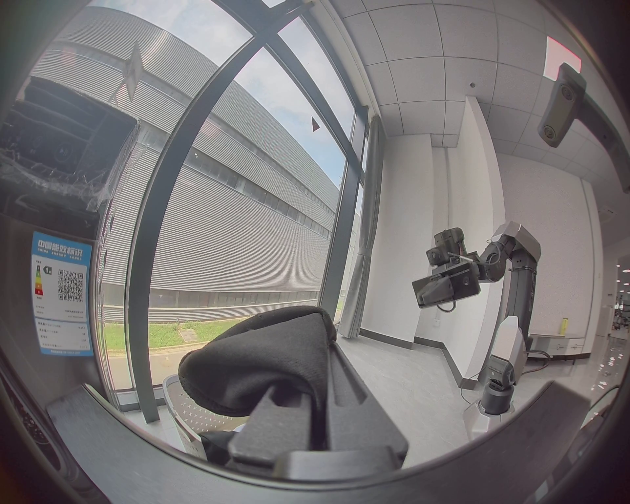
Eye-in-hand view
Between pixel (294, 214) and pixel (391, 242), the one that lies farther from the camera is pixel (391, 242).
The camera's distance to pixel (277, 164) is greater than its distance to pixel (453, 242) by 0.70 metres.
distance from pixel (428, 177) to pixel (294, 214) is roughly 1.86 metres
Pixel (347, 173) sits 1.67 metres from the camera.
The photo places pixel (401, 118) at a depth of 1.80 metres.
